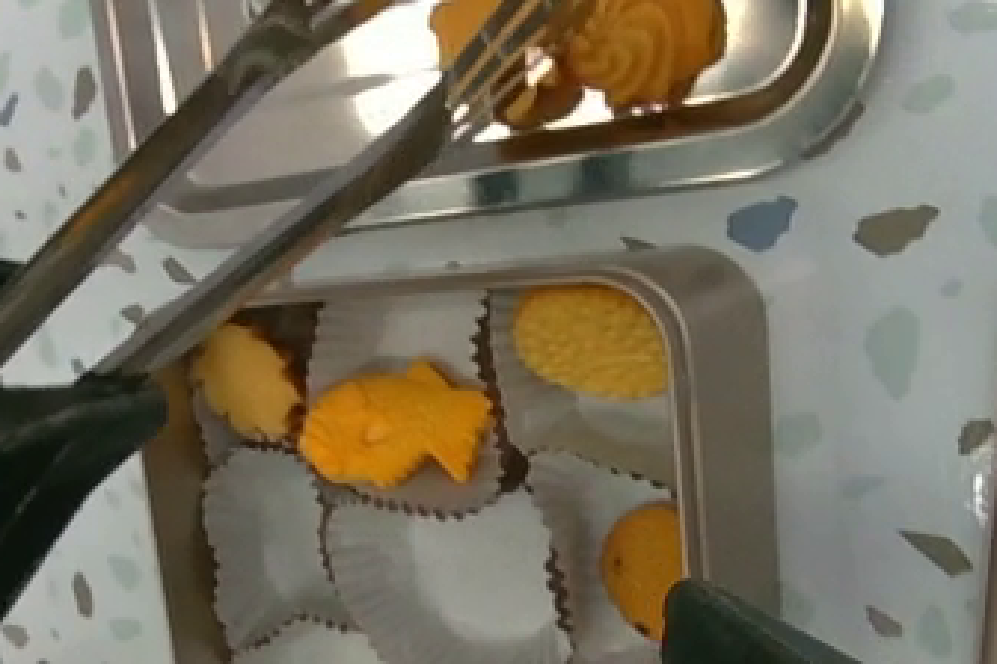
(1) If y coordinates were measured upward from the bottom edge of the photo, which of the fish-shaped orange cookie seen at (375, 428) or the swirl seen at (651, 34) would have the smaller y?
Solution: the fish-shaped orange cookie
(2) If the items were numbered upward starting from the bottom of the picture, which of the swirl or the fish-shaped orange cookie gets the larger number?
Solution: the swirl
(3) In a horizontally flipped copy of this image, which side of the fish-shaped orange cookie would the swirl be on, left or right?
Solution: left
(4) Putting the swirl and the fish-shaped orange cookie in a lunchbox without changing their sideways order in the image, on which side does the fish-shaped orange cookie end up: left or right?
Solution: left
